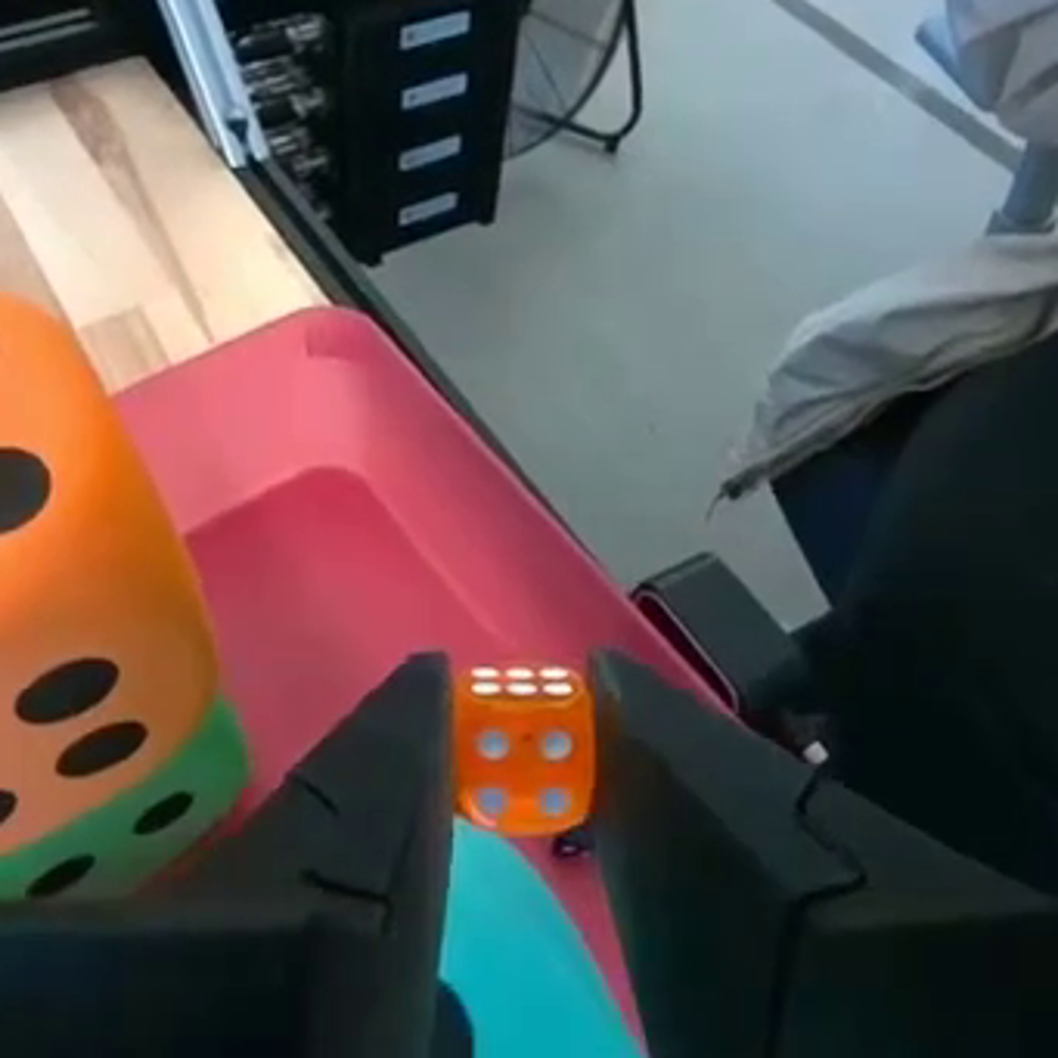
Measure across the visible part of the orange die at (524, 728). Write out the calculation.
True size ≈ 1.6 cm
Edge pixels: (524, 668), (524, 833)
Size in the image = 833 - 668 = 165 px
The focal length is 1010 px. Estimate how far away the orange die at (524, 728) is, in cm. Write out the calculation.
Depth = focal length · true size / size in the image = 1010 · 1.6 / 165 = 9.8 cm
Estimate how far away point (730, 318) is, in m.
1.557
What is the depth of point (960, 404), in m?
0.610
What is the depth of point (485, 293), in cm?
155.9
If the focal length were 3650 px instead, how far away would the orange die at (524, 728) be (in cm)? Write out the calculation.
Depth = focal length · true size / size in the image = 3650 · 1.6 / 165 = 35.4 cm
